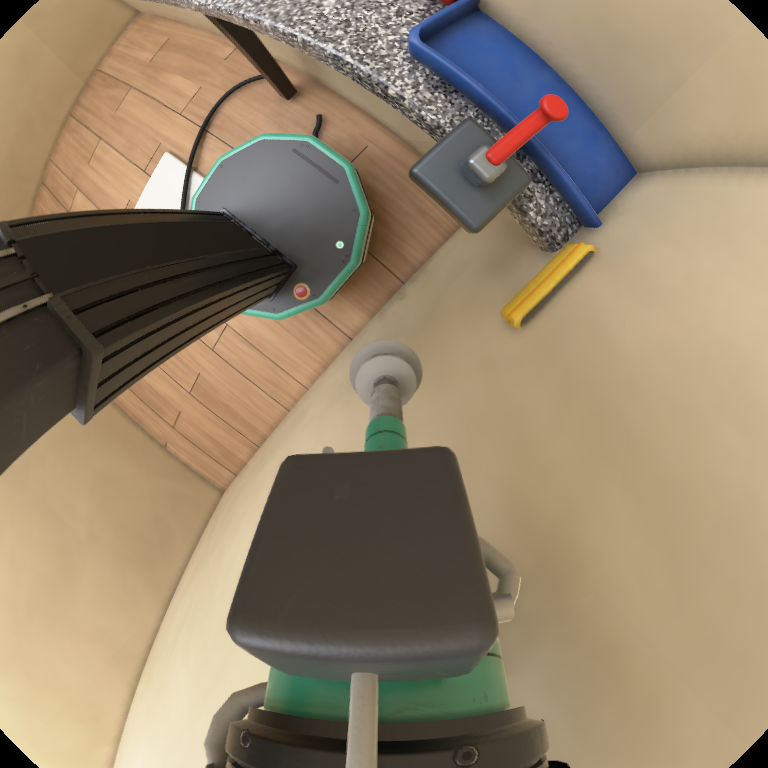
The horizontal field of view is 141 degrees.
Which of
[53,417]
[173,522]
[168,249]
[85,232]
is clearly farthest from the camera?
[173,522]

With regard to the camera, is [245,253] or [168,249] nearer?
[168,249]

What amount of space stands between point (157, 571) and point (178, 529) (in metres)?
0.258

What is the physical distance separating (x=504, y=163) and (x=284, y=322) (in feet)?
3.365

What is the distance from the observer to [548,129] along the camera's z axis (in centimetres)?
22.4

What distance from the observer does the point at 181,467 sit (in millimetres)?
1414

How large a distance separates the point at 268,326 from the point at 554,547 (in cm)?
115.8

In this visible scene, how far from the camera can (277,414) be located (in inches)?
50.52

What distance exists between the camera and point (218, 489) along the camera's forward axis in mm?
1509

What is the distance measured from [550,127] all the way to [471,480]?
368 mm

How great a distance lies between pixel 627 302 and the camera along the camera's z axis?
6.58 inches

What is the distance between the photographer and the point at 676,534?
7.2 cm

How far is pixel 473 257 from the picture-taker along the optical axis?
22.13 inches

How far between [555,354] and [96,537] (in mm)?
1625

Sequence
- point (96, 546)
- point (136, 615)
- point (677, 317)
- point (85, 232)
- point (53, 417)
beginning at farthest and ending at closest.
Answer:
point (96, 546) → point (136, 615) → point (85, 232) → point (53, 417) → point (677, 317)

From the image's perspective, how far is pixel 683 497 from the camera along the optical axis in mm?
78

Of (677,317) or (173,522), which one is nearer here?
(677,317)

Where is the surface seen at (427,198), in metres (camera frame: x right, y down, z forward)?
(0.145, -0.617, 0.903)

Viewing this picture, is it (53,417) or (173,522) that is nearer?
(53,417)

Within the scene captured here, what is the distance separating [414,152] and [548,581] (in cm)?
112.1

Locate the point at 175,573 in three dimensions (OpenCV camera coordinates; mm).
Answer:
(-936, 850, 992)

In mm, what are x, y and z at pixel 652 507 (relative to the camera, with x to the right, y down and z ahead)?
(112, 52, 89)

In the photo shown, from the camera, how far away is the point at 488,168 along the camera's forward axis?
0.638ft
